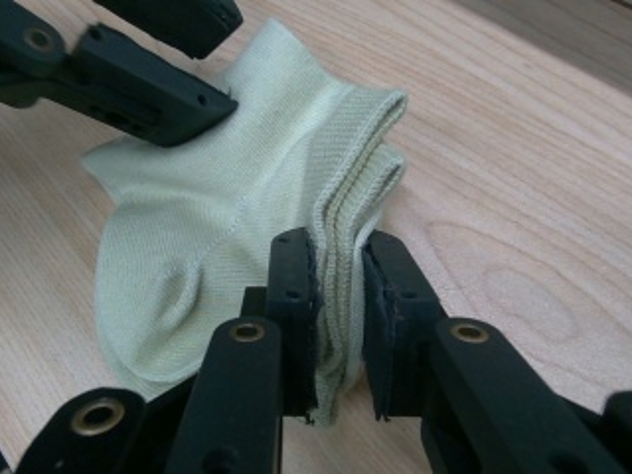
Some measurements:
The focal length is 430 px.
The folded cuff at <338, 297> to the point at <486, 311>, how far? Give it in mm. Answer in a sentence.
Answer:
The distance of the folded cuff at <338, 297> from the point at <486, 311> is about 48 millimetres.
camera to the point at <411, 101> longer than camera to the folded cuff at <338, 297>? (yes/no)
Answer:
yes
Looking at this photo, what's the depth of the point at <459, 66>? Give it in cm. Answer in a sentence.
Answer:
In this image, the depth of the point at <459, 66> is roughly 14 centimetres.
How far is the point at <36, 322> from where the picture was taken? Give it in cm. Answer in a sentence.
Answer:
The point at <36, 322> lies at roughly 13 centimetres from the camera.
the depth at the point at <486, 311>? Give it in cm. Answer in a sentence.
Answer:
The range from the camera to the point at <486, 311> is 11 centimetres.
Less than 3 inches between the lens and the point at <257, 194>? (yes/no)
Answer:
no
